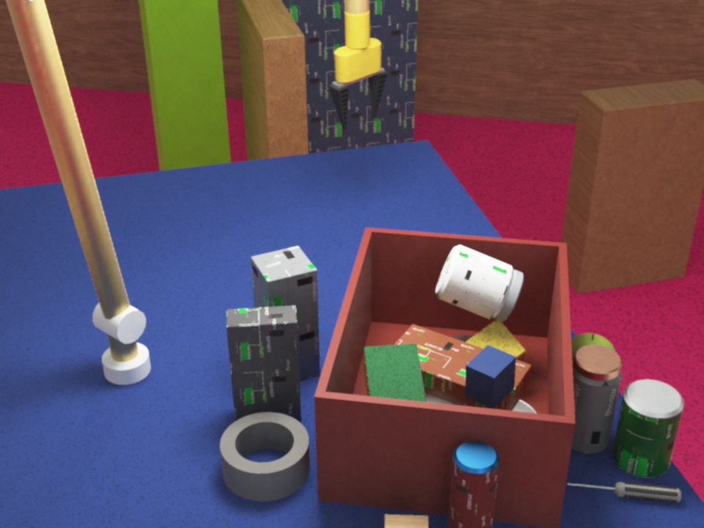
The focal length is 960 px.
**In this photo, does the block at (x=490, y=376) lie less than 0.49 m from the point the shot was taken from? (Y/N)**
N.

**In this photo, does the can at (x=647, y=428) lie less than 0.74 m from the point the shot was taken from? (Y/N)**
N.

**In this photo, does the box at (x=264, y=361) lie less than 2 m from the point the shot was taken from? (Y/N)**
Y.

**In this photo, does the jar at (x=595, y=397) lie less than 2 m from the point the shot was taken from? (Y/N)**
Y.

